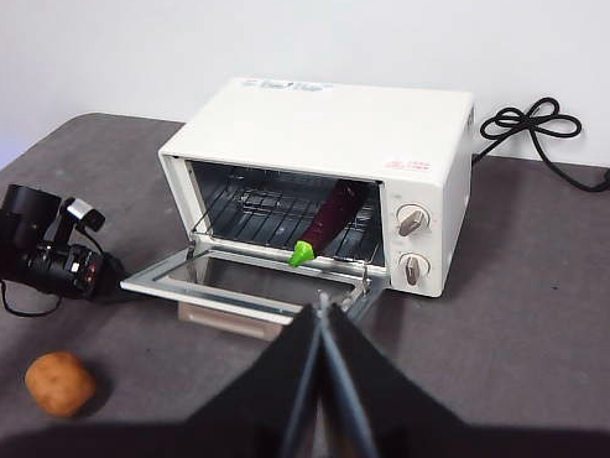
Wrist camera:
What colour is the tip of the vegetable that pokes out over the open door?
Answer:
The tip is bright green.
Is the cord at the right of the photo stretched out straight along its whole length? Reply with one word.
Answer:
No
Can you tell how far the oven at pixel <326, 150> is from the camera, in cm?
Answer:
64.8 centimeters
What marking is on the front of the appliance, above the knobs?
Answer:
Small red printed text
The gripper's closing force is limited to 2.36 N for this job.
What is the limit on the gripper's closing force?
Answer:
The gripper's closing force is limited to 2.36 N.
